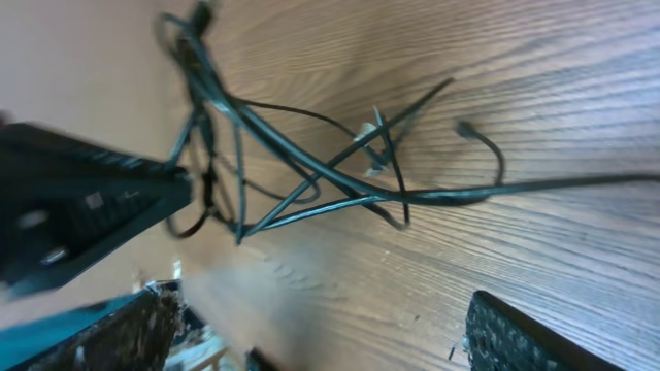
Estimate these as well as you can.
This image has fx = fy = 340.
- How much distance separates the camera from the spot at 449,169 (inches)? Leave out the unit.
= 12.1
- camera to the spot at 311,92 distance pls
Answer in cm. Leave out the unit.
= 43.5
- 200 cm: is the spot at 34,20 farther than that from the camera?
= Nope.
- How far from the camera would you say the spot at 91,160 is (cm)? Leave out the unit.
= 14.8
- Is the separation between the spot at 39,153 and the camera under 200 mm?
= Yep.
